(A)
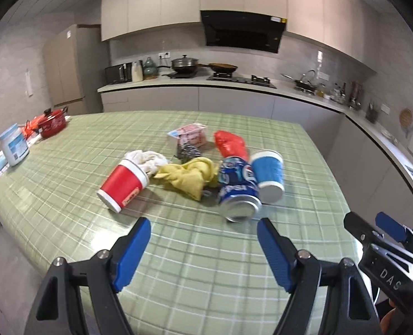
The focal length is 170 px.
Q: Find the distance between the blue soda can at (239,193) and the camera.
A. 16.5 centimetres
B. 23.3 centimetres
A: B.
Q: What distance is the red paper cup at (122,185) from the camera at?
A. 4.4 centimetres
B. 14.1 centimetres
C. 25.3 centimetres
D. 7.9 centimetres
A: C.
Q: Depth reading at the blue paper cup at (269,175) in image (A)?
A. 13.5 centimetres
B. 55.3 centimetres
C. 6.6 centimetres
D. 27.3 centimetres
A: D.
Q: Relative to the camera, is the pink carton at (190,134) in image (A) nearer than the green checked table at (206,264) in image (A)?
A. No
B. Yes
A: A.
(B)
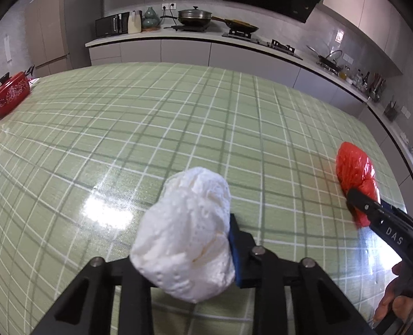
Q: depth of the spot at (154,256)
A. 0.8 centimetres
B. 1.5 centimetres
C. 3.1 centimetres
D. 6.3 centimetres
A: D.
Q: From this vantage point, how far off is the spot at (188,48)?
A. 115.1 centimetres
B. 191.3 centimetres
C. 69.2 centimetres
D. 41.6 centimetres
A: A.
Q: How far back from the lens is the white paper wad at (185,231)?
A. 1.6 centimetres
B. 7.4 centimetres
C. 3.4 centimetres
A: B.
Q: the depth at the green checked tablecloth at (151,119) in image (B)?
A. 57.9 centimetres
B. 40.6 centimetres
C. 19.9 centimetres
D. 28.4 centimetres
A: C.
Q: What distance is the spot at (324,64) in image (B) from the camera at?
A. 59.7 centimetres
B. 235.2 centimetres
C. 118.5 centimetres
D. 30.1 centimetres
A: C.
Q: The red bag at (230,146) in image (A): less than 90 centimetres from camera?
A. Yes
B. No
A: A.
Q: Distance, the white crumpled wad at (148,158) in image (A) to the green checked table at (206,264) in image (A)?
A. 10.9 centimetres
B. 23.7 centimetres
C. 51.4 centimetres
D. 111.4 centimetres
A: B.
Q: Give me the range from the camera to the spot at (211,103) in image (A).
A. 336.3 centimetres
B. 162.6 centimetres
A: B.
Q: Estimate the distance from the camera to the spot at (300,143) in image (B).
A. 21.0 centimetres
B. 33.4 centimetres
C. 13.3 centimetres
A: A.
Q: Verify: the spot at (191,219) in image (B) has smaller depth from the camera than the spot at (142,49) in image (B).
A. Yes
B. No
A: A.
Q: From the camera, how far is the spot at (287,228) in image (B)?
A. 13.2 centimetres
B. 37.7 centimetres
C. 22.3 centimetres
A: A.
